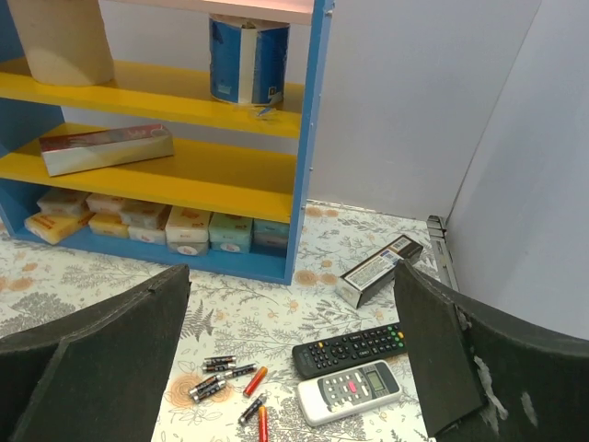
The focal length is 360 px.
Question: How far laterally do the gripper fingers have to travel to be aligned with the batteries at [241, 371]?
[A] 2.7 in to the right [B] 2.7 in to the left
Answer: B

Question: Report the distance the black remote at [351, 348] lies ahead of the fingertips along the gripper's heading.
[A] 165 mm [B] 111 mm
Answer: B

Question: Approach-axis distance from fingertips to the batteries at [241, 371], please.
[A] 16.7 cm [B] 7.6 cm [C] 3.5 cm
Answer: B

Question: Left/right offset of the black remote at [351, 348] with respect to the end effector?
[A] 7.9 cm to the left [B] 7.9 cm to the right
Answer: B

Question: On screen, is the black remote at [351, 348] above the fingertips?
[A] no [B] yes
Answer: A

